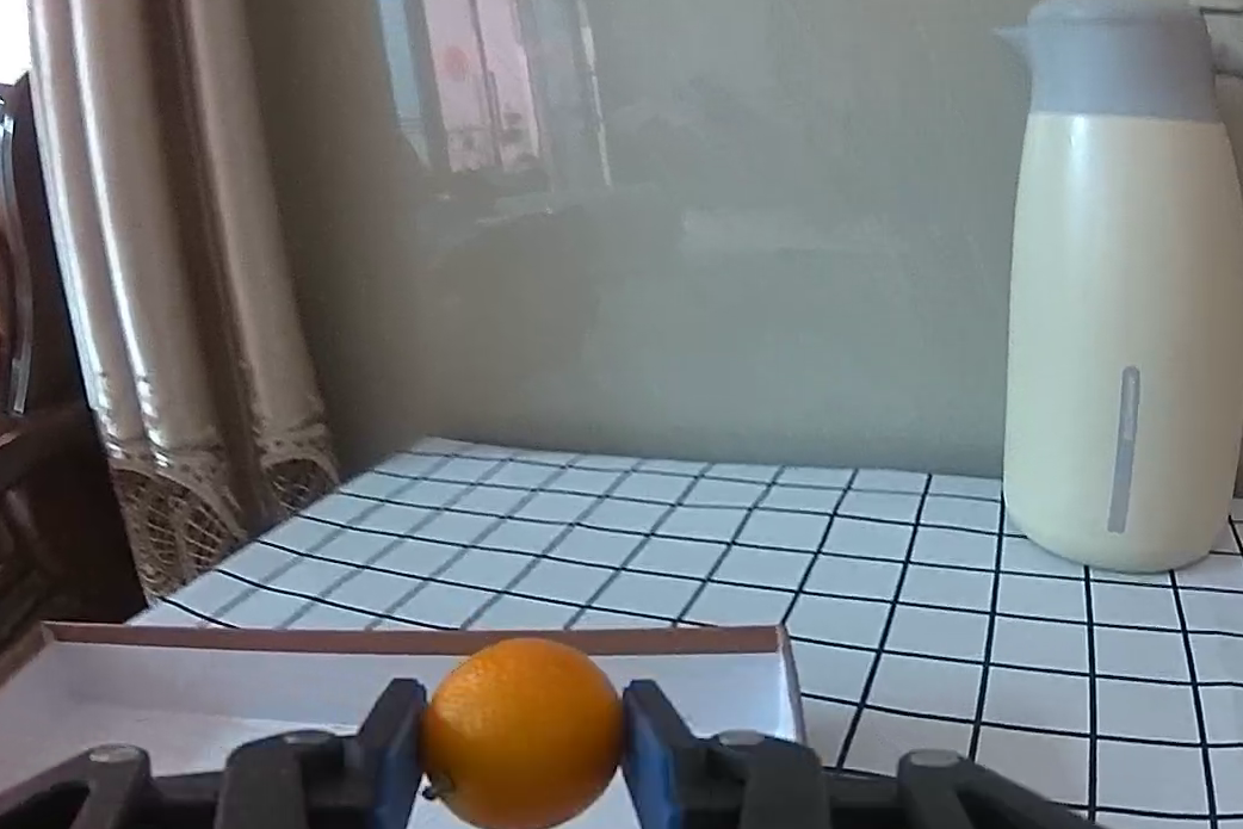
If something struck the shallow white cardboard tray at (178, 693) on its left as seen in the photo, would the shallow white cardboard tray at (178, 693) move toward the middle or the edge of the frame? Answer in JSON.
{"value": "the middle"}
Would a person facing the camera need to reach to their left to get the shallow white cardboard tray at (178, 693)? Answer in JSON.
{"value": "no"}
